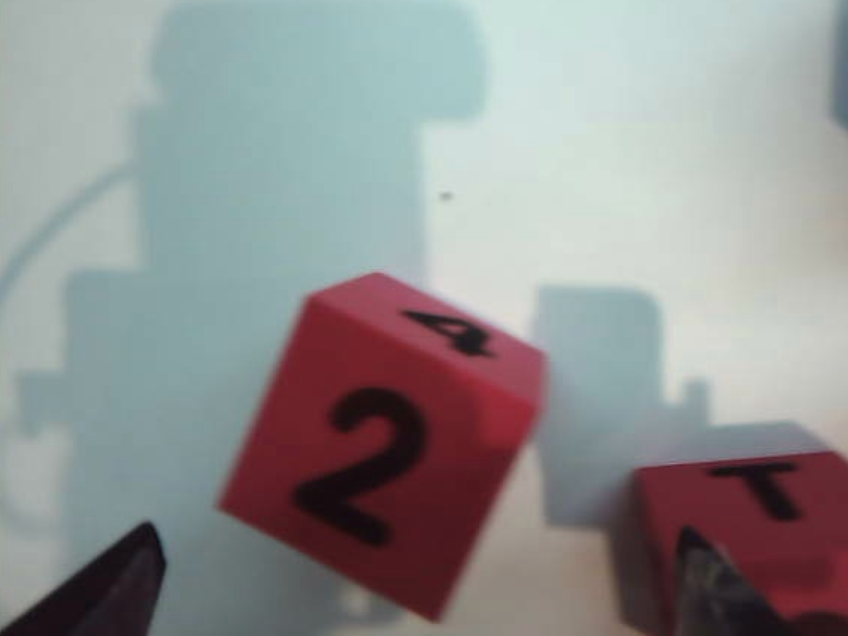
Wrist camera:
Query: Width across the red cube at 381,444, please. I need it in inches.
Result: 2.0 in
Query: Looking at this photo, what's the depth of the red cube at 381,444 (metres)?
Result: 0.134 m
